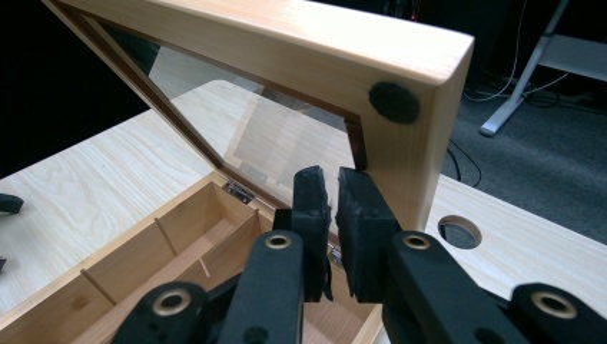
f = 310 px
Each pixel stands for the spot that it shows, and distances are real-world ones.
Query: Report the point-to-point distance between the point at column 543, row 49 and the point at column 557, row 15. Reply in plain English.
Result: It's about 0.14 m.
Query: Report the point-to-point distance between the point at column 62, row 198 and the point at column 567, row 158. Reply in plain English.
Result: It's about 1.71 m.
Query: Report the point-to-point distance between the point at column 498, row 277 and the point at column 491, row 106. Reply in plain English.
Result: It's about 1.57 m.
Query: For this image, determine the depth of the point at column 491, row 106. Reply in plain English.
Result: The depth is 1.62 m.
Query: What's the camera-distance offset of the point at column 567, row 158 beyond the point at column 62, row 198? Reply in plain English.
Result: Roughly 0.89 m.
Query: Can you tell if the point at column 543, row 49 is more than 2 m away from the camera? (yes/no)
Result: no
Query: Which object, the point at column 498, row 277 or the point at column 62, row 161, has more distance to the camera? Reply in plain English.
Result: The point at column 62, row 161 sits farther back.
